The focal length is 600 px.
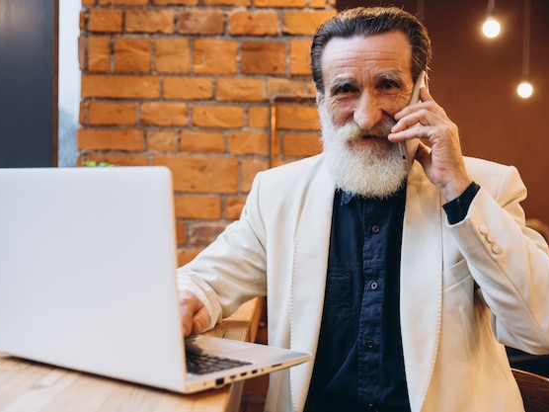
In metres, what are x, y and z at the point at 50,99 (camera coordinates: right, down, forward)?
(-0.79, -0.38, 2.11)

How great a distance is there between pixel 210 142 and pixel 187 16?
48 cm

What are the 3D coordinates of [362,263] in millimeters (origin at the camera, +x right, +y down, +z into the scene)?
(187, 121, 1286)

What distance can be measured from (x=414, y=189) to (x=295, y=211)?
26 cm

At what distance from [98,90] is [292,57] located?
2.44 ft

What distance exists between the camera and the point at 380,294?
48.7 inches

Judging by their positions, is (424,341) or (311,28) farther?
(311,28)

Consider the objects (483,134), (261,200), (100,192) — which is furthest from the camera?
(483,134)

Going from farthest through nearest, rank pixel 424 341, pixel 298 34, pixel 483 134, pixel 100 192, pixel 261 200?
pixel 483 134
pixel 298 34
pixel 261 200
pixel 424 341
pixel 100 192

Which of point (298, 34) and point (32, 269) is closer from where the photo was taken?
point (32, 269)

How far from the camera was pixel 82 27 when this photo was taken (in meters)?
2.27

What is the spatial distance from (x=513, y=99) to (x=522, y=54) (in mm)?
273

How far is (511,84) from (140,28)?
7.36 feet

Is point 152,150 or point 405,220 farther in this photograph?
point 152,150

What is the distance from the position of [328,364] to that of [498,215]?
1.50ft

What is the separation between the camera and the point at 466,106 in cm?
342

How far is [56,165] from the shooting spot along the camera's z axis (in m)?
2.18

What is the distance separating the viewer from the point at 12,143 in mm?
2034

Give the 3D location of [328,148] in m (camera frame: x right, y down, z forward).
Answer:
(0.12, -0.13, 1.39)

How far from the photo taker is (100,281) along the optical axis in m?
0.78

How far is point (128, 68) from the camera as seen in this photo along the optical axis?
7.44 ft

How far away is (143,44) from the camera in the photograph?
7.43 ft

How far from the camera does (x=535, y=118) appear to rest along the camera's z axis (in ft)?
11.7
